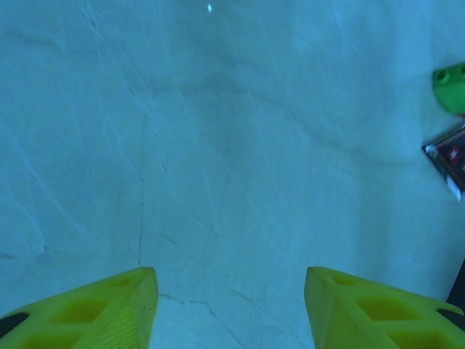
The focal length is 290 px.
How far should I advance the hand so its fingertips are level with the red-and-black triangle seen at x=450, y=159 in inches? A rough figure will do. The red-and-black triangle seen at x=450, y=159: 5 in.
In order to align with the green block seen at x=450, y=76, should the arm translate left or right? The green block seen at x=450, y=76? right.
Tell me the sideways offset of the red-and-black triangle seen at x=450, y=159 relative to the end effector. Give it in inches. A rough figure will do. That's 7 in to the right.
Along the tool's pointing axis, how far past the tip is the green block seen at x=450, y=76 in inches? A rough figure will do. 6 in.
